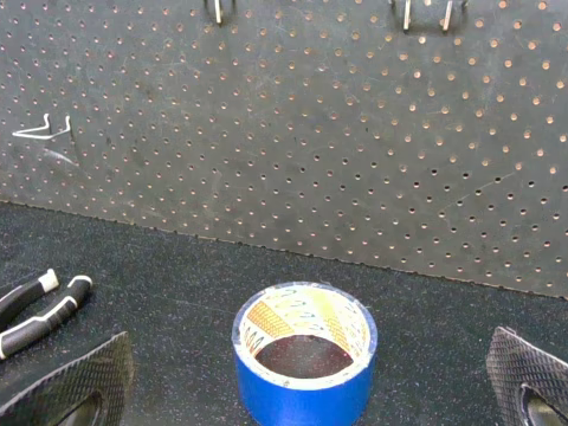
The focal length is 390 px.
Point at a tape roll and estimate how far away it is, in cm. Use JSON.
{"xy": [309, 309], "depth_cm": 27.9}
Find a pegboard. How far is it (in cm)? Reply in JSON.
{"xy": [464, 153], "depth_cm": 31.8}
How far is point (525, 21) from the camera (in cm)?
27.2
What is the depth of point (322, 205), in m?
0.370
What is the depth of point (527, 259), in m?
0.340
